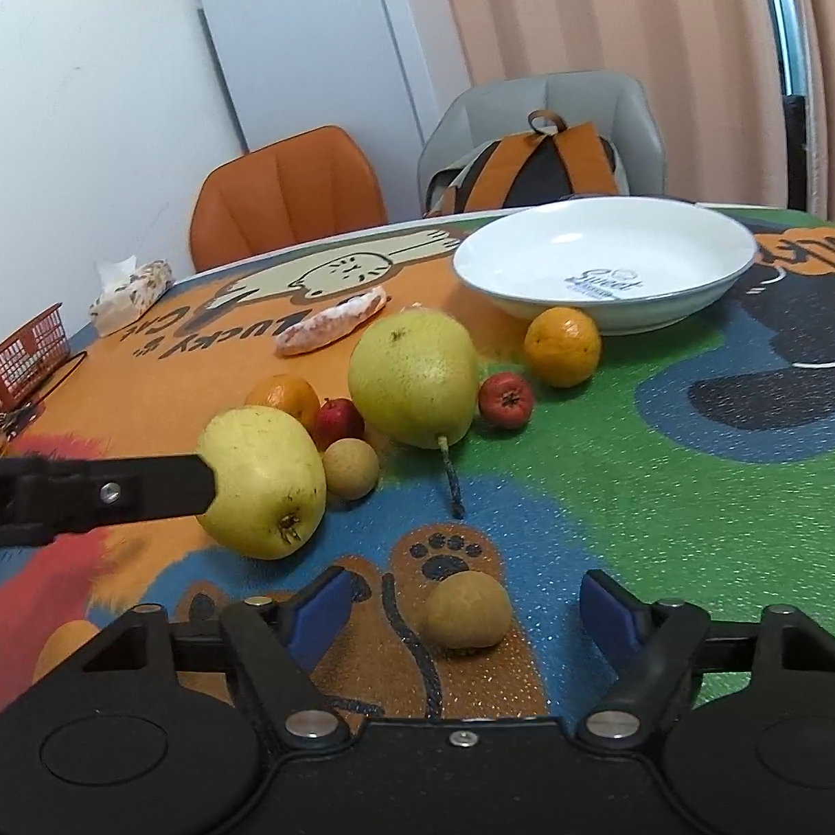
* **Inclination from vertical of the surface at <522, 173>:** 56 degrees
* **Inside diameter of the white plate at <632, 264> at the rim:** 0.192 metres
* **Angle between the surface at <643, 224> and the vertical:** 52 degrees
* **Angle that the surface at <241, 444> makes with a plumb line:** 69 degrees
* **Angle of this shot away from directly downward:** 55 degrees
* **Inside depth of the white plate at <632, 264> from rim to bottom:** 0.033 metres
